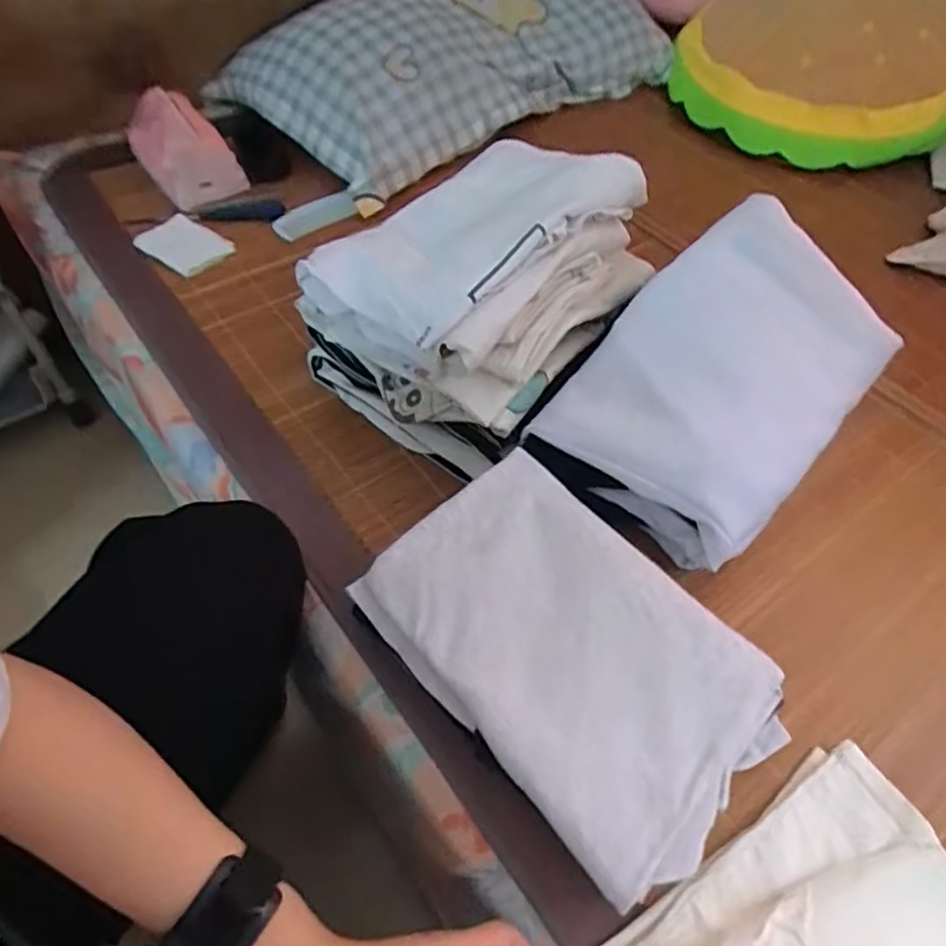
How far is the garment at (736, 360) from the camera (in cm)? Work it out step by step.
Opposite edges: (821, 250), (604, 499)
Physical span ≈ 26.8 cm
Span in pixels = √((821 − 604)² + (499 − 250)²) = 330 px
Focal length ≈ 660 px
Distance from the camera = focal length × physical span / span in pixels = 660 × 26.8 / 330 = 53.6 cm
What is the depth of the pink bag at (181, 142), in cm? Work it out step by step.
Opposite edges: (144, 93), (229, 199)
Physical span ≈ 15.5 cm
Span in pixels = √((229 − 144)² + (199 − 93)²) = 136 px
Distance from the camera = focal length × physical span / span in pixels = 660 × 15.5 / 136 = 75.2 cm
